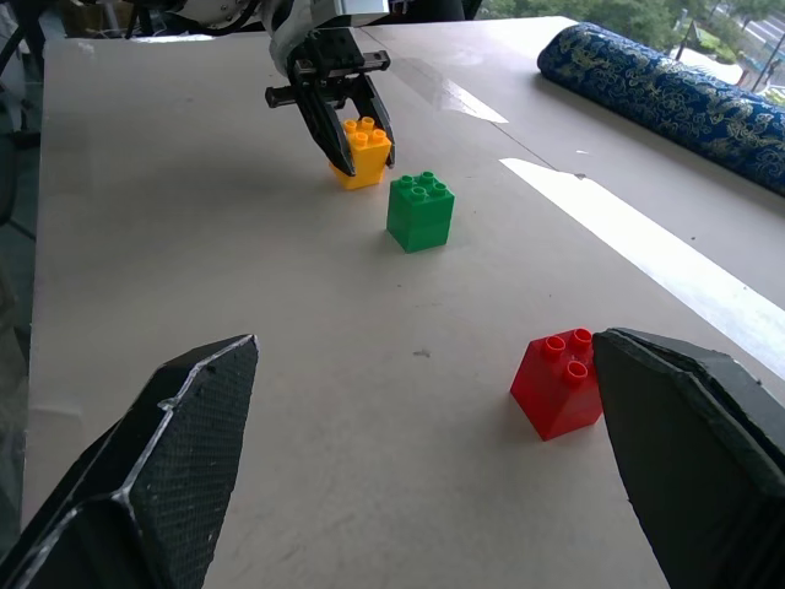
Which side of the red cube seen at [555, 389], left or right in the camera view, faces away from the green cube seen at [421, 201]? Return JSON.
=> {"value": "right"}
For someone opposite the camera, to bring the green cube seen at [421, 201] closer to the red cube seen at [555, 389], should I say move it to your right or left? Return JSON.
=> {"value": "left"}
